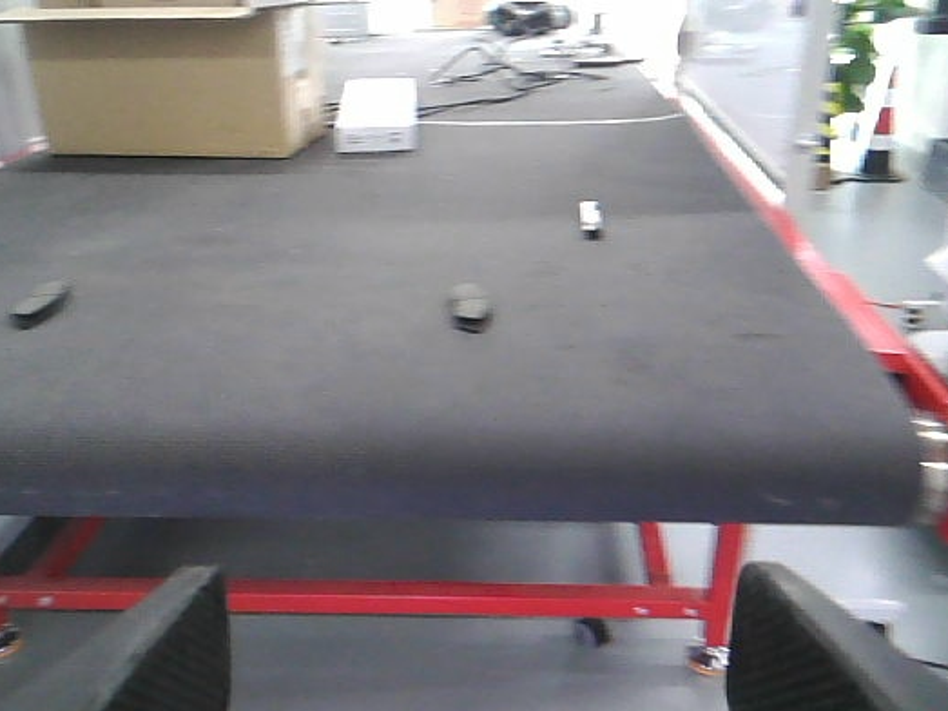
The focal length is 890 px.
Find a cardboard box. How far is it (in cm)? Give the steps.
Pixel: (176, 77)
Endpoints: (33, 79), (325, 79)
Span in the image = 325 - 33 = 292 px
Real span ≈ 51.4 cm
Depth = focal length × real span / span in the image = 890 × 51.4 / 292 = 156.7 cm
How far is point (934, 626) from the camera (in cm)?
164.5
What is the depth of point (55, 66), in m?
1.571
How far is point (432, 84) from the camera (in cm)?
247.5
